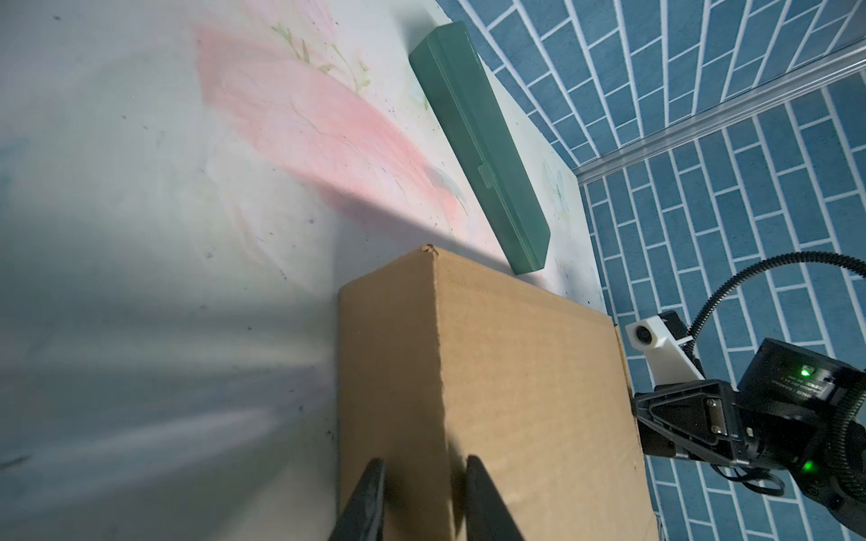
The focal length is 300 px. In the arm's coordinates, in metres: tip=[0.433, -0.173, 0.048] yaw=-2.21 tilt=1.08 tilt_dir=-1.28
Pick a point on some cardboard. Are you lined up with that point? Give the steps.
Cardboard: at (482, 367)
Going straight down, the gripper lands at: (418, 471)
Error right in the image ≈ 0.019 m
Error up in the image ≈ 0.029 m
Image right, in the arm's axes = (cos(yaw), sin(yaw)) = (cos(-2.21), sin(-2.21)) = (-0.597, -0.803)
Image up, in the arm's axes = (-sin(yaw), cos(yaw)) = (0.803, -0.597)
Move = error right * image right + error up * image up = 0.019 * (-0.597, -0.803) + 0.029 * (0.803, -0.597) = (0.012, -0.033) m
New position = tip + move = (0.433, -0.173) + (0.012, -0.033) = (0.445, -0.206) m
Length of the move = sqrt(0.012^2 + (-0.033)^2) = 0.035 m
Lined up (within 0.02 m)? 0.035 >= 0.02, so no
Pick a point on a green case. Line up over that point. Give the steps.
Green case: at (446, 64)
Going straight down, the gripper lands at: (418, 471)
Error right in the image ≈ 0.052 m
Error up in the image ≈ 0.233 m
Image right, in the arm's axes = (cos(yaw), sin(yaw)) = (cos(-2.21), sin(-2.21)) = (-0.597, -0.803)
Image up, in the arm's axes = (-sin(yaw), cos(yaw)) = (0.803, -0.597)
Move = error right * image right + error up * image up = 0.052 * (-0.597, -0.803) + 0.233 * (0.803, -0.597) = (0.156, -0.181) m
New position = tip + move = (0.433, -0.173) + (0.156, -0.181) = (0.589, -0.354) m
Length of the move = sqrt(0.156^2 + (-0.181)^2) = 0.239 m
Lined up to begin with (within 0.02 m)? 0.239 >= 0.02, so no
